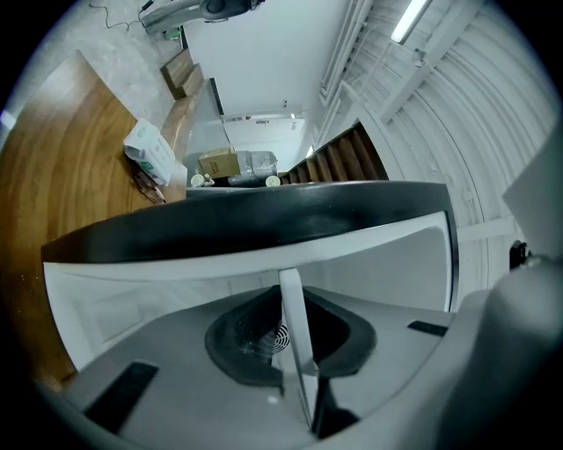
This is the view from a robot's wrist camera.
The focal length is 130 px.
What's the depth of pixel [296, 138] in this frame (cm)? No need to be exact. 370 cm
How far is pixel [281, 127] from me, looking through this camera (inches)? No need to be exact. 124 in
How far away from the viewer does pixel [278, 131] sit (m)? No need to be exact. 3.30 m
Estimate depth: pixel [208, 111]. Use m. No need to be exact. 1.80 m
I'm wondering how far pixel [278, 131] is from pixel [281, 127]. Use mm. 180 mm
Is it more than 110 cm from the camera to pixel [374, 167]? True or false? true
